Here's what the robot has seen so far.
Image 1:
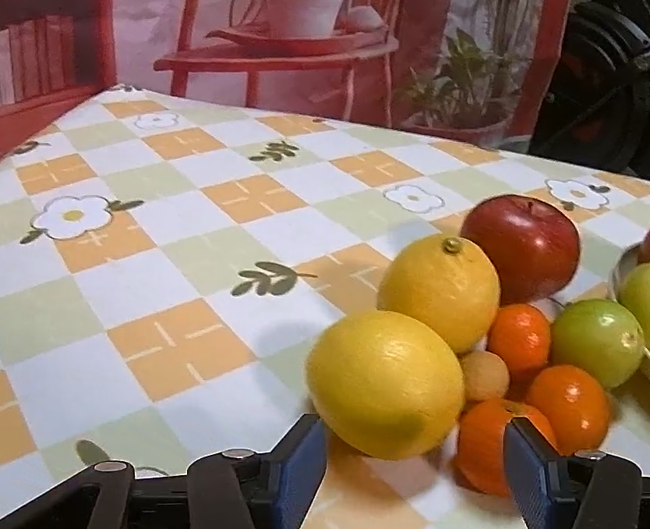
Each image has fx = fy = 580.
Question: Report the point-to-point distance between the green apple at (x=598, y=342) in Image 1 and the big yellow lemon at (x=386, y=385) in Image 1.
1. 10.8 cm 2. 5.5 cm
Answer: 1

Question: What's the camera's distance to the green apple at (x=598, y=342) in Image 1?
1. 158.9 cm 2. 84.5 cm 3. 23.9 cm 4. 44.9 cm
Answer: 3

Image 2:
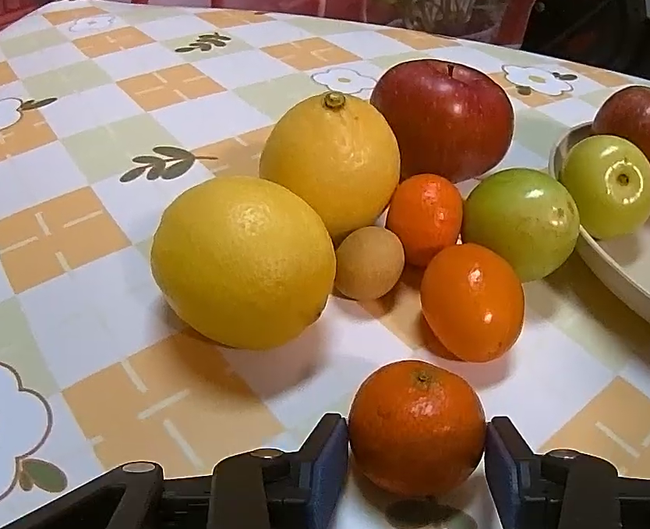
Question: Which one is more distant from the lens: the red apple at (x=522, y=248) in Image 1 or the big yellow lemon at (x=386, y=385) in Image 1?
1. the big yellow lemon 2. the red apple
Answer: 2

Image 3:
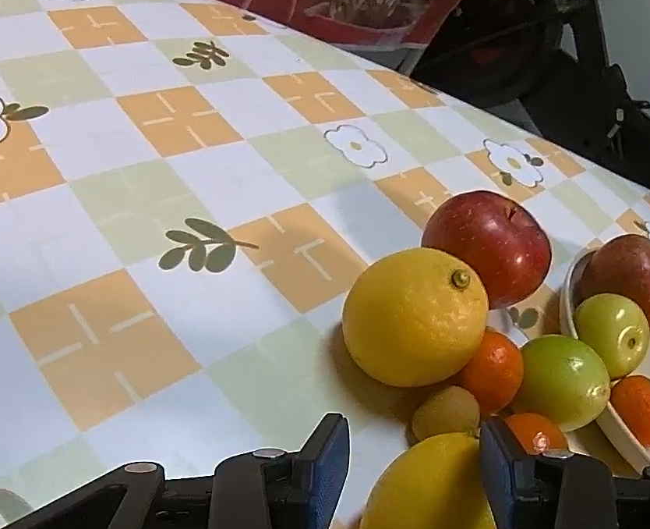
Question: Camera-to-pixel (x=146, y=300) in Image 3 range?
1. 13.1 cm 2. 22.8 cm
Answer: 2

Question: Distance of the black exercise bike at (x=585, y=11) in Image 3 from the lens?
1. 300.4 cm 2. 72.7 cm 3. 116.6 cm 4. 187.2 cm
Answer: 3

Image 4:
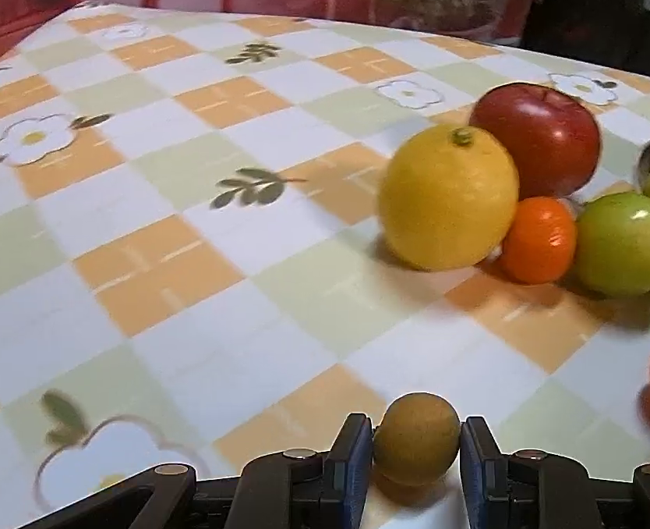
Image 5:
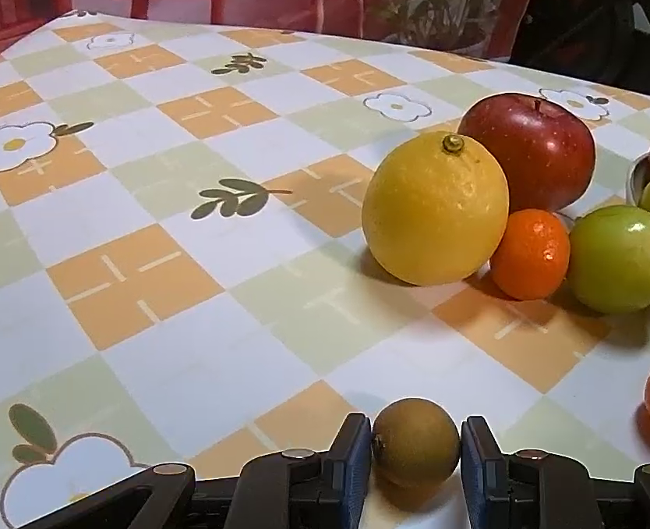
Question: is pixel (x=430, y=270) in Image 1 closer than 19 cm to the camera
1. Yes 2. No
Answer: 2

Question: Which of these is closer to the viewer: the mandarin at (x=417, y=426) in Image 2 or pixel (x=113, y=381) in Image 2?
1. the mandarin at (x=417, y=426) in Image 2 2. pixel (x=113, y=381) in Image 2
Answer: 1

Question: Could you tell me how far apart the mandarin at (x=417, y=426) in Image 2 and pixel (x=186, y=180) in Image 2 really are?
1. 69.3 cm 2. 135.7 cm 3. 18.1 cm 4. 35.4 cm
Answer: 3

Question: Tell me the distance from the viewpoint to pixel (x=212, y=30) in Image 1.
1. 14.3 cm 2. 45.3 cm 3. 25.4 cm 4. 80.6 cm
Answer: 4

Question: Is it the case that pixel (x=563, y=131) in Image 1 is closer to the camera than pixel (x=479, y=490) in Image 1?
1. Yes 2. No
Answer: 2

